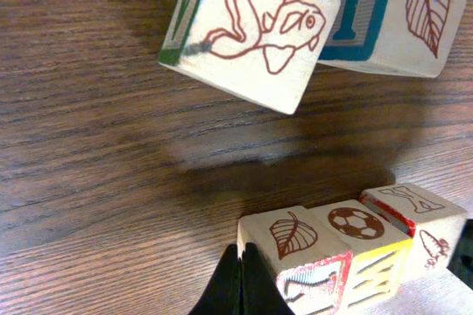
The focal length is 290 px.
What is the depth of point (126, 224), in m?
0.093
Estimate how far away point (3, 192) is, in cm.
7.6
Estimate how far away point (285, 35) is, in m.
0.062
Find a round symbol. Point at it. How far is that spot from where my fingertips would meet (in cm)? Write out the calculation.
Where the fingertips would meet: pixel (242, 258), depth ≈ 9.5 cm
Round symbol: pixel (351, 220), depth ≈ 11.5 cm
Ahead = object depth - fingertip depth = 11.5 - 9.5 = 2.0 cm
Right of the fingertips ≈ 4.4 cm
Down from the fingertips ≈ -0.9 cm
Distance = sqrt(ahead^2 + right^2 + down^2) = sqrt(2.0^2 + 4.4^2 + (-0.9)^2) = 4.9 cm
